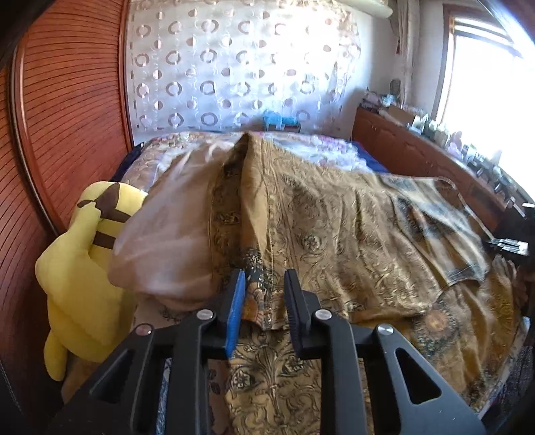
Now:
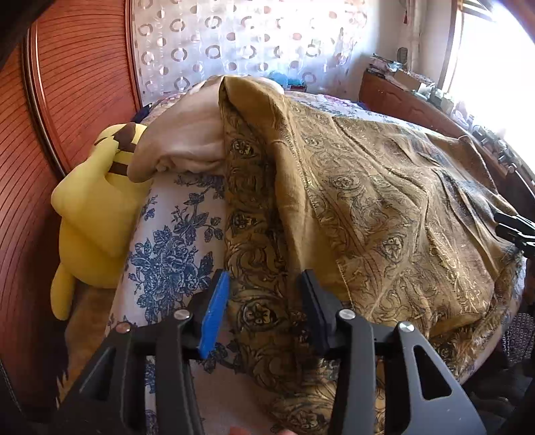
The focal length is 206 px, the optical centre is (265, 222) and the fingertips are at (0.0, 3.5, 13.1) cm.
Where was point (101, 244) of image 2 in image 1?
[89, 331]
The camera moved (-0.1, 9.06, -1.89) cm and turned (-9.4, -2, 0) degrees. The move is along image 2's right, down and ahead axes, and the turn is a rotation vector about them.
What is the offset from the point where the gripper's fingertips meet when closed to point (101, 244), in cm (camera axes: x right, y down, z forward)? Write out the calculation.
Match in image 1: (89, 331)
Lens distortion: too large to triangulate
Estimated depth ≈ 23.6 cm
Right of the camera ≈ -24.7 cm
Down from the camera ≈ 3.2 cm
Offset = (right, down, depth) - fingertips = (-24.7, 3.2, 23.6) - (0.0, 3.5, 13.1) = (-24.7, -0.3, 10.5) cm
Between the fingers? no
